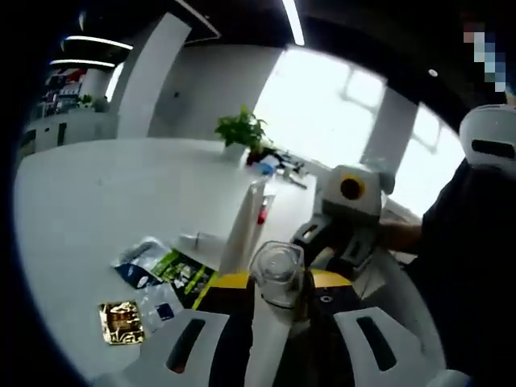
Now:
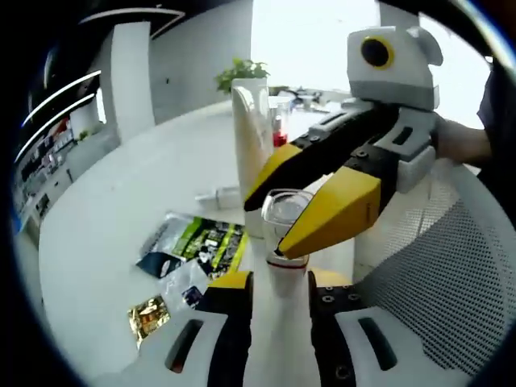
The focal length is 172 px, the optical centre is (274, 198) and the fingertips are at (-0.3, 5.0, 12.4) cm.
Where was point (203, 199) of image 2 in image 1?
[185, 237]
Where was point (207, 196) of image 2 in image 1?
[190, 236]
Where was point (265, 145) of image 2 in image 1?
[253, 222]
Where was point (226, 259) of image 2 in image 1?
[195, 291]
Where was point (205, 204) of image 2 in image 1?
[185, 241]
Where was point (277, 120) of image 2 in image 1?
[264, 205]
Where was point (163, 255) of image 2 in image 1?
[142, 270]
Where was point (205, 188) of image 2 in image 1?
[189, 228]
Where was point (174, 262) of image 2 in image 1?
[151, 279]
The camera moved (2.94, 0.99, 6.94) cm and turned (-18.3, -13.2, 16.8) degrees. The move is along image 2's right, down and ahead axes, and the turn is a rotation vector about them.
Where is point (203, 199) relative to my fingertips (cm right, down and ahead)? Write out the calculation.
Match in image 1: (185, 237)
Lens distortion: too large to triangulate
Depth by eye: about 25.1 cm
Right of the camera: about -11.1 cm
Down from the camera: about 0.2 cm
From the fingertips = (right, down, depth) - fingertips = (-11.1, 0.2, 25.1) - (-0.3, 5.0, 12.4) = (-10.8, -4.8, 12.7) cm
Between the fingers? no
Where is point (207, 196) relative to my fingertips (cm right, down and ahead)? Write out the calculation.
Match in image 1: (190, 236)
Lens distortion: too large to triangulate
Depth by eye: about 24.9 cm
Right of the camera: about -10.3 cm
Down from the camera: about -0.3 cm
From the fingertips = (right, down, depth) - fingertips = (-10.3, -0.3, 24.9) - (-0.3, 5.0, 12.4) = (-10.0, -5.3, 12.5) cm
Between the fingers? no
